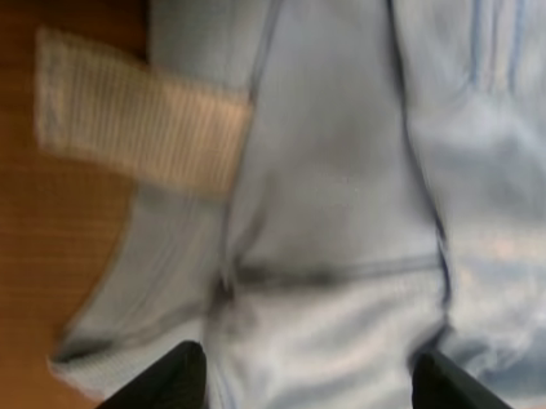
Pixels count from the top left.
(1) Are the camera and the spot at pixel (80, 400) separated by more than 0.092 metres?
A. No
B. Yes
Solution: B.
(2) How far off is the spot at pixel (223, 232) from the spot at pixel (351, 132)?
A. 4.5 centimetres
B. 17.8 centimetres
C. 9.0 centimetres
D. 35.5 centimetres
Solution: A.
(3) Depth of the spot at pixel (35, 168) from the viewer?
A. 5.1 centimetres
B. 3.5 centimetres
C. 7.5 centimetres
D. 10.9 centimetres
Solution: D.
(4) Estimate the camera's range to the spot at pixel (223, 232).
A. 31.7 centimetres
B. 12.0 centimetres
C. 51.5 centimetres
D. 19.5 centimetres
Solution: B.
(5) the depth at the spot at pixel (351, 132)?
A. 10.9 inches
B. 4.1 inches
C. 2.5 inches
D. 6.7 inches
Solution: B.
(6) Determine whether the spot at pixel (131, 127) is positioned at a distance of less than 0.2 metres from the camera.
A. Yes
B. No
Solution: A.
